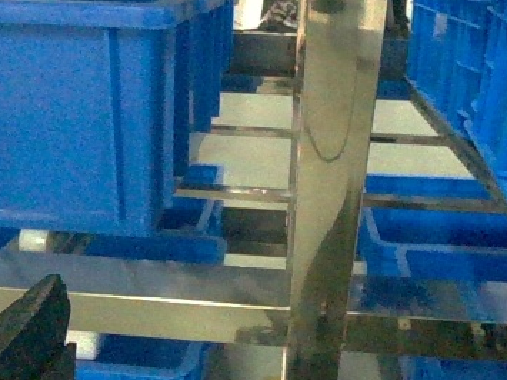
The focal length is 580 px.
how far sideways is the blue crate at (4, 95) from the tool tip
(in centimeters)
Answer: Left 19 centimeters
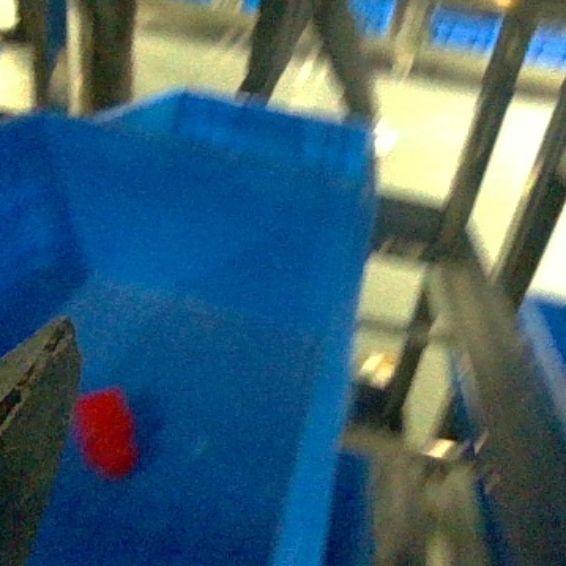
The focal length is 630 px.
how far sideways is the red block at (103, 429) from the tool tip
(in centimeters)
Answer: Left 13 centimeters
